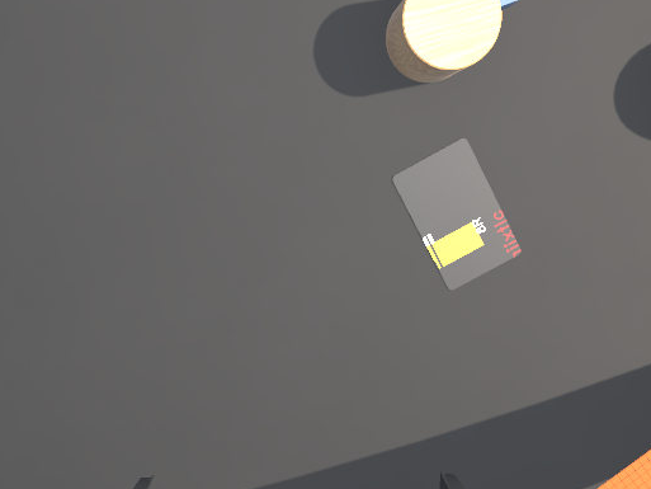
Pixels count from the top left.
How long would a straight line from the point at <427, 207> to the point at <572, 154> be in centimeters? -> Approximately 10.0 centimeters.
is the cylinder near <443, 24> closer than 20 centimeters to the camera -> No.
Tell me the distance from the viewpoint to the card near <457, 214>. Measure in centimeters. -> Approximately 39.5 centimeters.
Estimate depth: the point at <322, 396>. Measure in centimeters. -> Approximately 40.6 centimeters.
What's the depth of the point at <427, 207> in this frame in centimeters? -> Approximately 39.3 centimeters.
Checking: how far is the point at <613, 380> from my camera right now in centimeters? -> Approximately 42.0 centimeters.
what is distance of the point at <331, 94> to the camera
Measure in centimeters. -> Approximately 38.0 centimeters.
